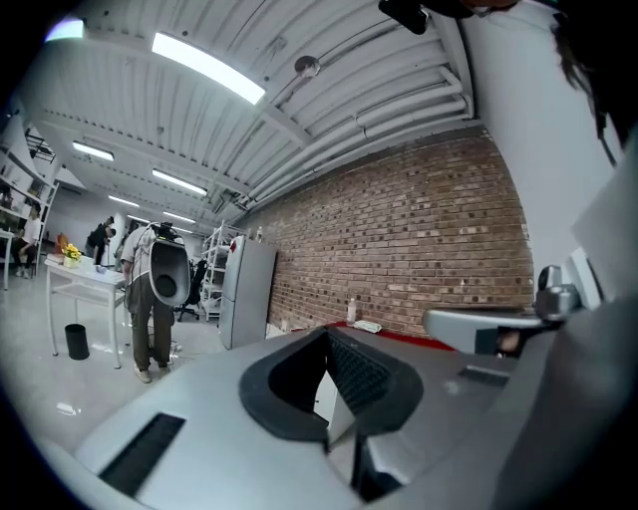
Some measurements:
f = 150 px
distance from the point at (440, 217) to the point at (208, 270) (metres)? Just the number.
4.071
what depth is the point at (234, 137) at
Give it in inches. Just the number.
66.1
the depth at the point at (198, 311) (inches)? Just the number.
104.8
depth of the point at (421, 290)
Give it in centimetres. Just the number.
93.7
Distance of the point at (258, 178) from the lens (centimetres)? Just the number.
267.4
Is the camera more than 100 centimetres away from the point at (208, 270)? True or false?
true
